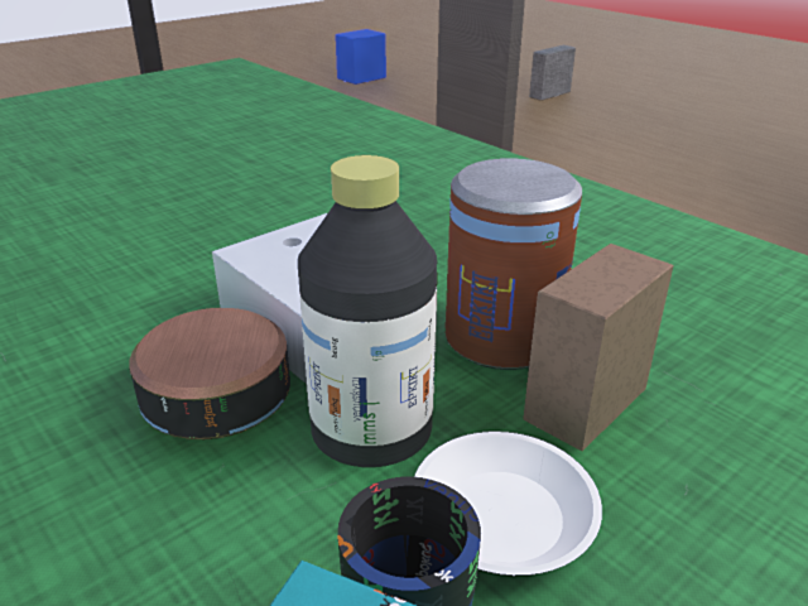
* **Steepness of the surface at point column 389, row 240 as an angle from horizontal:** 56 degrees
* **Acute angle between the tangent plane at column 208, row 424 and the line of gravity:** 0 degrees
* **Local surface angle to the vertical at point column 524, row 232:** 0 degrees
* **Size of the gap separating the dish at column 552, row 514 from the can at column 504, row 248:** 7 centimetres
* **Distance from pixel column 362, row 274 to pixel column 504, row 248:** 11 centimetres
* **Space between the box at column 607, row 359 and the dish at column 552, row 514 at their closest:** 2 centimetres
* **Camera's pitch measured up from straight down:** 58 degrees
